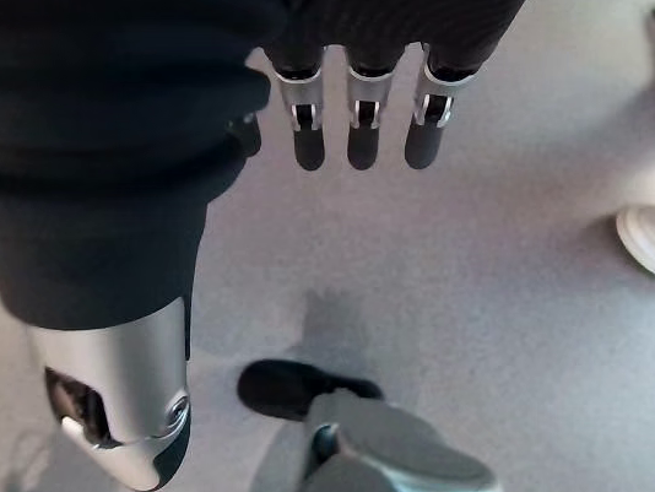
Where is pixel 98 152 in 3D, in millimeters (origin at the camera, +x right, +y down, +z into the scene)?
(-35, -14, 60)

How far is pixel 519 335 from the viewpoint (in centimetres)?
59.2

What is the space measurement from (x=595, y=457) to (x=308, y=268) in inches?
19.46

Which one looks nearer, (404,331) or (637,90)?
(404,331)

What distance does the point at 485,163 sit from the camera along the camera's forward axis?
656mm

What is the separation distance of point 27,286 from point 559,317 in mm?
681

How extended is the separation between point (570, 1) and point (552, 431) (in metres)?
0.781

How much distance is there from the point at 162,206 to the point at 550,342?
657 millimetres

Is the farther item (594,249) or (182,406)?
(594,249)

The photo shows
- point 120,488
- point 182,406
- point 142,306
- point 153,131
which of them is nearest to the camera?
point 153,131

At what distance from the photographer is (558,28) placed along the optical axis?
741 millimetres

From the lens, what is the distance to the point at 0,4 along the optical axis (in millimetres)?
48

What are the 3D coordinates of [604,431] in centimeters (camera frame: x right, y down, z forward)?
(40.3, 27.0, 57.1)

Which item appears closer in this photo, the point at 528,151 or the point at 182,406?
the point at 182,406

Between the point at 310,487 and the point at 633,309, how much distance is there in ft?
2.027

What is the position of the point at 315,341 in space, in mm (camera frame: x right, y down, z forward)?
(-17, 140, 565)

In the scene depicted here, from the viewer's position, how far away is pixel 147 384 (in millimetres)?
97

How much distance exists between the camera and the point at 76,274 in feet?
0.236

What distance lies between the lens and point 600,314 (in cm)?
61.0

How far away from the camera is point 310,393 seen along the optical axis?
520mm

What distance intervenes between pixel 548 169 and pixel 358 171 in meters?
0.323

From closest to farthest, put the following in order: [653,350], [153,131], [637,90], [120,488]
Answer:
[153,131] → [120,488] → [653,350] → [637,90]

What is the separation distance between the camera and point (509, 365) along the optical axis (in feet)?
1.905
